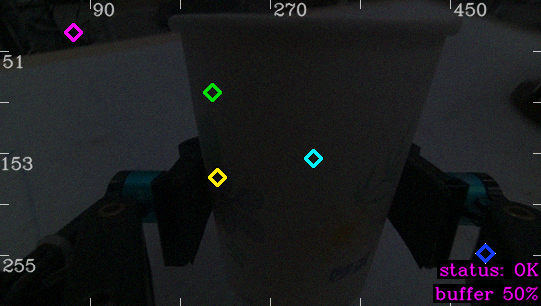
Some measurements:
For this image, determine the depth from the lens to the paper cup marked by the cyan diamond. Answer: Approximately 0.062 m
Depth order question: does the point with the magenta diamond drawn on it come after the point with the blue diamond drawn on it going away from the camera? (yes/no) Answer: Yes
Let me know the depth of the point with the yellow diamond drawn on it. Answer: Approximately 0.076 m
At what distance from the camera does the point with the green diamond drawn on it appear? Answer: Approximately 0.063 m
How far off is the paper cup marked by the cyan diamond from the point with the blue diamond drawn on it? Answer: Approximately 0.048 m
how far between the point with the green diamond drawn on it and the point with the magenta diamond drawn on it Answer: Approximately 1.798 m
